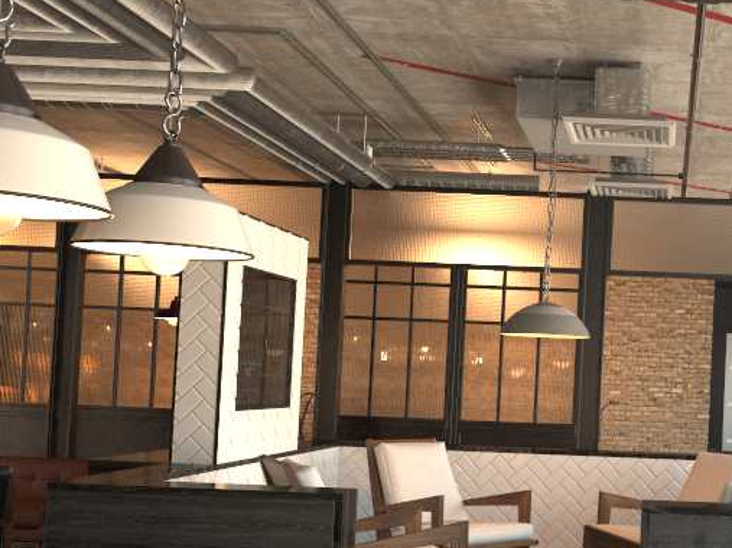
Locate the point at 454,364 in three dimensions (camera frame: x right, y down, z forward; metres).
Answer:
(0.74, 0.75, 10.18)

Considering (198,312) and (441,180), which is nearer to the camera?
(198,312)

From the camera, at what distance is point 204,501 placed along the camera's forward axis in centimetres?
509

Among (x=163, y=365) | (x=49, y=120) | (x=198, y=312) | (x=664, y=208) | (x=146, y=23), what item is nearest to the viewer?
(x=146, y=23)

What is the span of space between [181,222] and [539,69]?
15.5 ft

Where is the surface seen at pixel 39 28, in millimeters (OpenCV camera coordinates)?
(-1323, -1035, 5703)

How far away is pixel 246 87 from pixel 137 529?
2.33 meters

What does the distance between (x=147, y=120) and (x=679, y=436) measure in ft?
22.6

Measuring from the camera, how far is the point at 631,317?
1351cm

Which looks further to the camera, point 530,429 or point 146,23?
point 530,429

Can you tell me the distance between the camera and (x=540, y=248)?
29.7 ft

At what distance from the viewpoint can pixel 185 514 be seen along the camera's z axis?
16.7 feet

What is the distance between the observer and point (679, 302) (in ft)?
43.9

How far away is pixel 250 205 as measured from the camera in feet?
31.6

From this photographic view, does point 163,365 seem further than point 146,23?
Yes

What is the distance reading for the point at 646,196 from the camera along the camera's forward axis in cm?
887

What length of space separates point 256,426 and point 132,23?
7.76 ft

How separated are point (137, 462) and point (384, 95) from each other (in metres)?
2.92

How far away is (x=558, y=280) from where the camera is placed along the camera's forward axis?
33.0ft

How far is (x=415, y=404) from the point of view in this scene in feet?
33.6

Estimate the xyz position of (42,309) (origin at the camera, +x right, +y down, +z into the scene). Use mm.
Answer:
(-2587, 318, 11080)

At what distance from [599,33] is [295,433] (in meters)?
3.06

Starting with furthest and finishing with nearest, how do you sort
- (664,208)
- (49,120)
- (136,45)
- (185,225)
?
(49,120) → (664,208) → (136,45) → (185,225)
